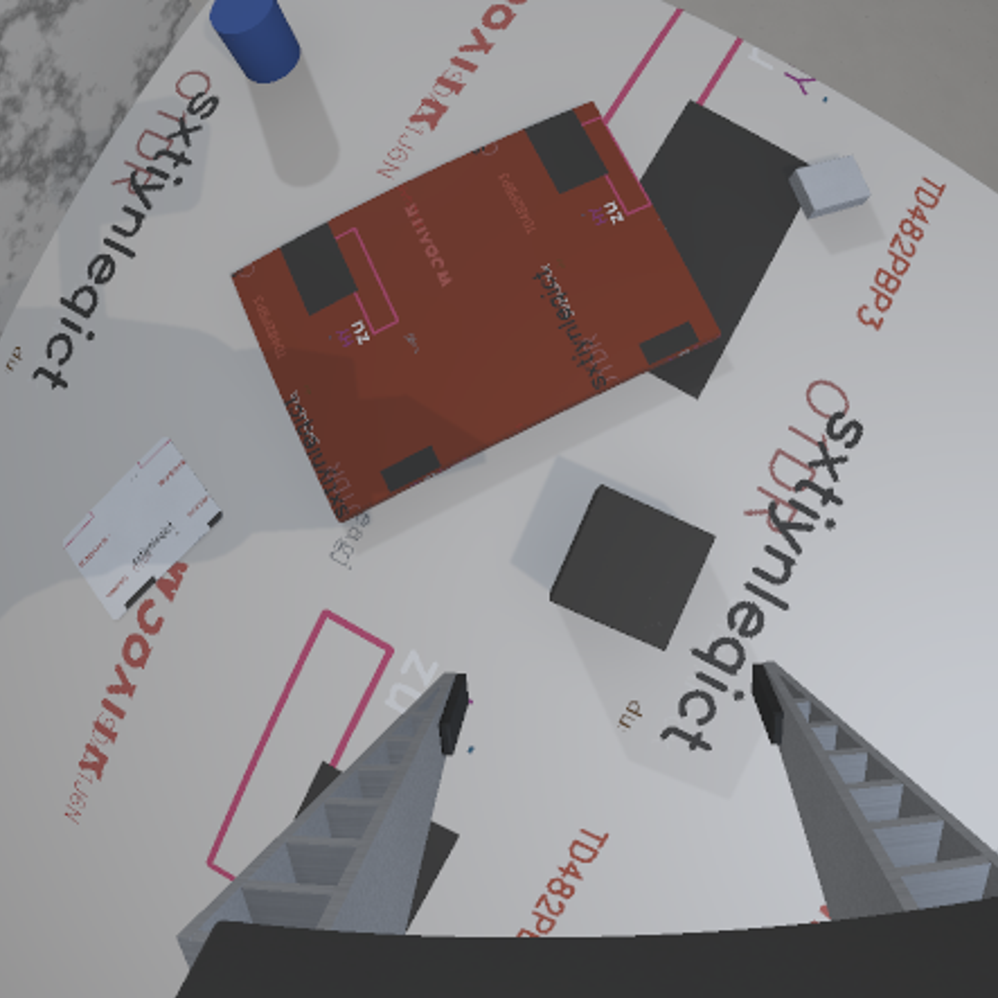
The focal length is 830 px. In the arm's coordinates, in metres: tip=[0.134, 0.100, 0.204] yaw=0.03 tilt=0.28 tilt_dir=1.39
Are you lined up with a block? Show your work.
Block: pixel (830, 185)
Spot straight below the gripper: (584, 611)
Error right in the picture ≈ 0.132 m
Error up in the picture ≈ 0.202 m
Picture right, in the arm's axes = (cos(yaw), sin(yaw)) = (cos(0.03), sin(0.03)) = (1.000, 0.030)
Picture up, in the arm's axes = (-sin(yaw), cos(yaw)) = (-0.030, 1.000)
Move = error right × picture right + error up × picture up = 0.132 × (1.000, 0.030) + 0.202 × (-0.030, 1.000) = (0.126, 0.206) m
New position = tip + move = (0.134, 0.100) + (0.126, 0.206) = (0.260, 0.306) m
Length of the move = √(0.126² + 0.206²) = 0.241 m
Lined up (within 0.02 m)? 0.241 ≥ 0.02, so no
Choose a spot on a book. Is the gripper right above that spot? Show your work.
Book: pixel (469, 307)
Spot straight below the gripper: (584, 611)
Error right in the picture ≈ -0.048 m
Error up in the picture ≈ 0.139 m
Picture right, in the arm's axes = (cos(yaw), sin(yaw)) = (cos(0.03), sin(0.03)) = (1.000, 0.030)
Picture up, in the arm's axes = (-sin(yaw), cos(yaw)) = (-0.030, 1.000)
Move = error right × picture right + error up × picture up = -0.048 × (1.000, 0.030) + 0.139 × (-0.030, 1.000) = (-0.052, 0.138) m
New position = tip + move = (0.134, 0.100) + (-0.052, 0.138) = (0.082, 0.238) m
Length of the move = √((-0.052)² + 0.138²) = 0.147 m
Lined up (within 0.02 m)? 0.147 ≥ 0.02, so no
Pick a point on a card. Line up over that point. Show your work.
Card: pixel (140, 528)
Spot straight below the gripper: (584, 611)
Error right in the picture ≈ -0.224 m
Error up in the picture ≈ 0.043 m
Picture right, in the arm's axes = (cos(yaw), sin(yaw)) = (cos(0.03), sin(0.03)) = (1.000, 0.030)
Picture up, in the arm's axes = (-sin(yaw), cos(yaw)) = (-0.030, 1.000)
Move = error right × picture right + error up × picture up = -0.224 × (1.000, 0.030) + 0.043 × (-0.030, 1.000) = (-0.225, 0.036) m
New position = tip + move = (0.134, 0.100) + (-0.225, 0.036) = (-0.091, 0.136) m
Length of the move = √((-0.225)² + 0.036²) = 0.228 m
Already lined up (within 0.02 m)? 0.228 ≥ 0.02, so no
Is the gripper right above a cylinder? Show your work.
Cylinder: pixel (257, 37)
Spot straight below the gripper: (584, 611)
Error right in the picture ≈ -0.154 m
Error up in the picture ≈ 0.285 m
Picture right, in the arm's axes = (cos(yaw), sin(yaw)) = (cos(0.03), sin(0.03)) = (1.000, 0.030)
Picture up, in the arm's axes = (-sin(yaw), cos(yaw)) = (-0.030, 1.000)
Move = error right × picture right + error up × picture up = -0.154 × (1.000, 0.030) + 0.285 × (-0.030, 1.000) = (-0.163, 0.280) m
New position = tip + move = (0.134, 0.100) + (-0.163, 0.280) = (-0.029, 0.380) m
Length of the move = √((-0.163)² + 0.280²) = 0.324 m
Lined up (within 0.02 m)? 0.324 ≥ 0.02, so no
